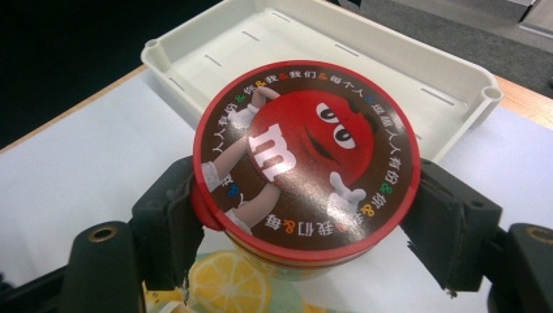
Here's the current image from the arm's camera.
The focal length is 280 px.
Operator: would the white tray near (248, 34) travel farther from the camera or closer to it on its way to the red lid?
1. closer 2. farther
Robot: 1. closer
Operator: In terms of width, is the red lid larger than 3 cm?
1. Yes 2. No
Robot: 1. Yes
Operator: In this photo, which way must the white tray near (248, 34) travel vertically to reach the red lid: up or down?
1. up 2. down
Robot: 2. down
